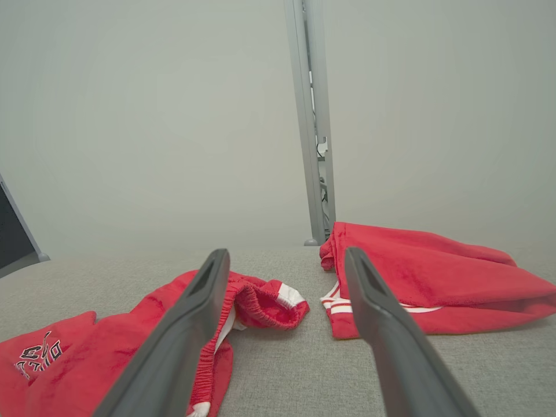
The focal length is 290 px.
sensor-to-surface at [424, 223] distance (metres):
0.697
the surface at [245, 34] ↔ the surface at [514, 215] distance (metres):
0.727
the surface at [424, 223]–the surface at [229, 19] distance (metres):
0.636
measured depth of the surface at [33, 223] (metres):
0.948
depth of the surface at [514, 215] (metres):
0.645
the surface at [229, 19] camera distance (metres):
0.625
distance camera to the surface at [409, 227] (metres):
0.707
